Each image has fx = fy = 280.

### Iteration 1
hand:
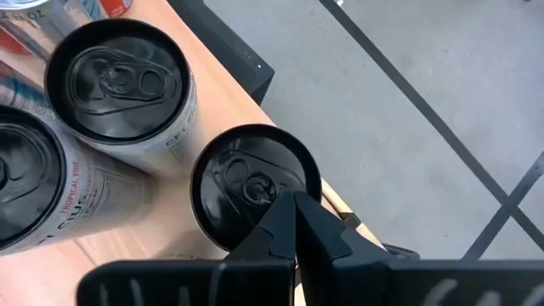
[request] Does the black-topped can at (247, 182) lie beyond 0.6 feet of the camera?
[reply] No
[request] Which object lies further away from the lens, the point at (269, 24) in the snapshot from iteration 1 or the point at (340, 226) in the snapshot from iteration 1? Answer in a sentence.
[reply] Of the point at (269, 24) in the snapshot from iteration 1 and the point at (340, 226) in the snapshot from iteration 1, the camera is farther from the point at (269, 24) in the snapshot from iteration 1.
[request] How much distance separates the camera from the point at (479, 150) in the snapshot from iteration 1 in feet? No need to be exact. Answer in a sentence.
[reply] The range from the camera to the point at (479, 150) in the snapshot from iteration 1 is 5 feet.

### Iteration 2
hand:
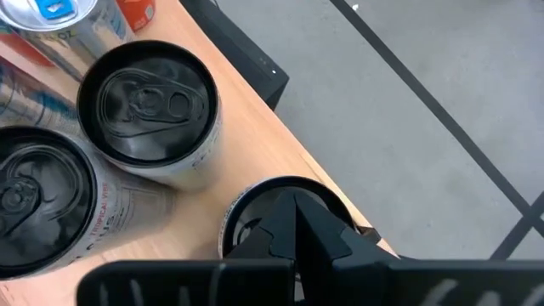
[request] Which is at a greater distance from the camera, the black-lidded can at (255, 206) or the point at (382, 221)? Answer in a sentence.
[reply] Of the black-lidded can at (255, 206) and the point at (382, 221), the one sitting further away is the point at (382, 221).

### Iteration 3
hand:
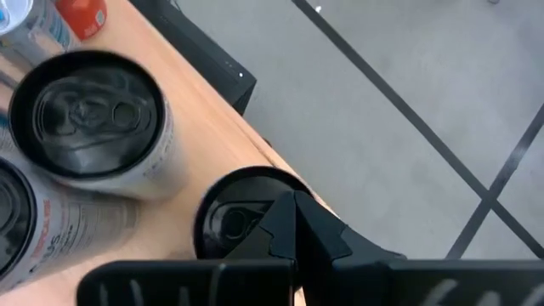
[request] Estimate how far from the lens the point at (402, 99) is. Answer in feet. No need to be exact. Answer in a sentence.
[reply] In camera coordinates, the point at (402, 99) has a depth of 5 feet.
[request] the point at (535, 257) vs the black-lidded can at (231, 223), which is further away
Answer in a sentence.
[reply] Comparing the point at (535, 257) with the black-lidded can at (231, 223), the object at greater depth is the point at (535, 257).
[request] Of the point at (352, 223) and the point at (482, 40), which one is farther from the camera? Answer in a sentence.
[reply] In this photo, of the point at (482, 40) and the point at (352, 223), the more distant one is the point at (482, 40).

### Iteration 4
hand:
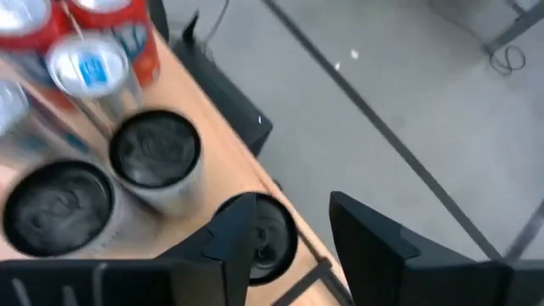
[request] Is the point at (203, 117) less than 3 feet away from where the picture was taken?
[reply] Yes
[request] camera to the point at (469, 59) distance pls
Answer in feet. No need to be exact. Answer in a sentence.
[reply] The depth at the point at (469, 59) is 7 feet.
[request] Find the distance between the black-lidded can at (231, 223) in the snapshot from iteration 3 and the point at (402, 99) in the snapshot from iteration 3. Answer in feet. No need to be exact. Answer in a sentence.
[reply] The direct distance between the black-lidded can at (231, 223) in the snapshot from iteration 3 and the point at (402, 99) in the snapshot from iteration 3 works out to 6 feet.
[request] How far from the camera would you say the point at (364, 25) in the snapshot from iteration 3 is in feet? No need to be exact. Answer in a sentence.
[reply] The estimated depth of the point at (364, 25) in the snapshot from iteration 3 from the camera is 5 feet.
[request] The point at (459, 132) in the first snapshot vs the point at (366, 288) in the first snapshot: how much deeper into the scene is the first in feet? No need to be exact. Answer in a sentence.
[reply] With the point at (366, 288) in the first snapshot set to zero depth, the point at (459, 132) in the first snapshot sits at 5 feet.
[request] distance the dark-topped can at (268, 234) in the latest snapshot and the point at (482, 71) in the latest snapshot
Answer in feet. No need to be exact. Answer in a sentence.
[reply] The estimated distance from the point at (482, 71) in the latest snapshot to the dark-topped can at (268, 234) in the latest snapshot is 8 feet.
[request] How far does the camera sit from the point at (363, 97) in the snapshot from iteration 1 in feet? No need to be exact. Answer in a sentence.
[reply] The estimated depth of the point at (363, 97) in the snapshot from iteration 1 from the camera is 5 feet.
